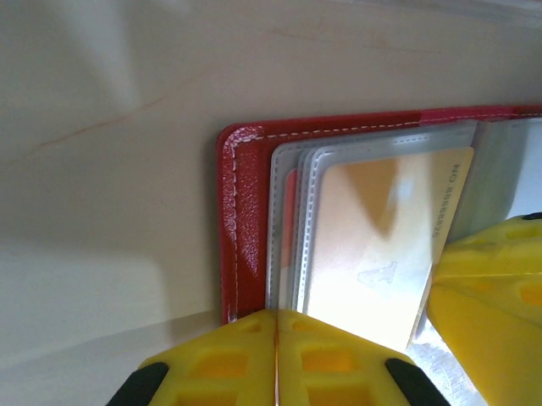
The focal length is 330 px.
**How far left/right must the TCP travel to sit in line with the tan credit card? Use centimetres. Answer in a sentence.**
Lining my fingers up with the tan credit card takes a sideways move of 3.0 cm right.

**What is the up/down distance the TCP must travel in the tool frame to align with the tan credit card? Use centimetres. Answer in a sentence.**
The up/down move of the end effector in its own frame that lines it up with the tan credit card is 3.0 cm up.

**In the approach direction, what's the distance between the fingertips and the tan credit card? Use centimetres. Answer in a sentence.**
Measured along the approach axis, the fingertips are short of the tan credit card by 1.3 cm.

